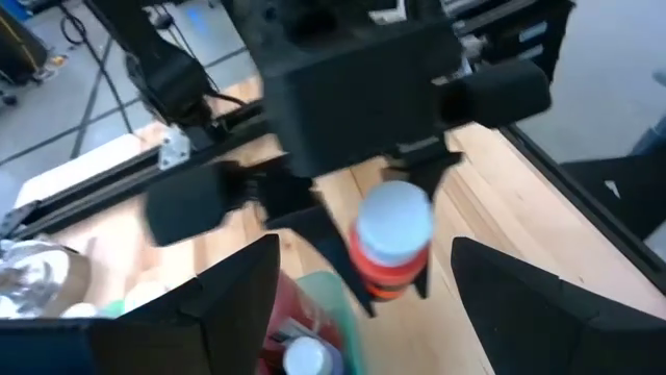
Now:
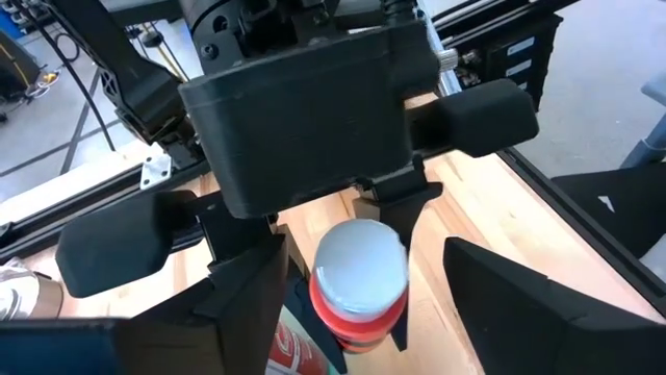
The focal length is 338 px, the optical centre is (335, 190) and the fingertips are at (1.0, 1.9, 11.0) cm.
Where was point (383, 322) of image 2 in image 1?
[408, 269]
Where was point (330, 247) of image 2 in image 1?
[369, 202]
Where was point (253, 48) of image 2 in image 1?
[299, 36]
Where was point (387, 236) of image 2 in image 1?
[416, 194]
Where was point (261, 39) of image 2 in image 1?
[306, 27]
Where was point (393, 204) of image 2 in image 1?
[419, 170]
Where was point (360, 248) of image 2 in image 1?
[393, 204]
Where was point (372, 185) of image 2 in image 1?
[401, 155]
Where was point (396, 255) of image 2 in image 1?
[423, 210]
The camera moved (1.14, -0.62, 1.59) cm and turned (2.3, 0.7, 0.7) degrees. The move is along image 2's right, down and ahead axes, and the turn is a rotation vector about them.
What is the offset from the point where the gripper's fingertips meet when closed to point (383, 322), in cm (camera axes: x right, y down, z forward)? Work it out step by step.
In image 1: (408, 269)
Lens distortion: small
Without the rotation = (408, 269) rotated by (-2.3, -0.7, -0.7) degrees = (405, 282)
Disparity in y = 282 − 322 = -40 px
Pixels from centre = 282 − 190 = 92 px
Depth = (focal length × move down − pixels from centre × move ahead) / disparity = (338 × (-0.62) − 92 × 1.59) / (-40) = (-209.56 − 146.28) / (-40) = -355.84 / (-40) = 8.9 cm
Right of the camera = (x − centre x) × depth / focal length = (383 − 335) × 8.9 / 338 = 1.3 cm
Down from the camera = (y − centre y) × depth / focal length = (322 − 190) × 8.9 / 338 = 3.5 cm
From the fingertips = (right, down, depth) − fingertips = (1.3, 3.5, 8.9) − (1.0, 1.9, 11.0) = (0.3, 1.6, -2.1) cm
Between the fingers? yes
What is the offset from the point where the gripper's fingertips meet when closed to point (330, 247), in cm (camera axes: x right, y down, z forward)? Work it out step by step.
In image 1: (369, 202)
Lens distortion: small
Without the rotation = (369, 202) rotated by (-2.3, -0.7, -0.7) degrees = (365, 215)
Disparity in x = 365 − 330 = 35 px
Pixels from centre = 365 − 335 = 30 px
Depth = (focal length × move right − pixels from centre × move ahead) / disparity = (338 × 1.14 − 30 × 1.59) / 35 = (385.32 − 47.7) / 35 = 337.62 / 35 = 9.6 cm
Right of the camera = (x − centre x) × depth / focal length = (330 − 335) × 9.6 / 338 = -0.1 cm
Down from the camera = (y − centre y) × depth / focal length = (247 − 190) × 9.6 / 338 = 1.6 cm
From the fingertips = (right, down, depth) − fingertips = (-0.1, 1.6, 9.6) − (1.0, 1.9, 11.0) = (-1.1, -0.3, -1.4) cm
Between the fingers? yes
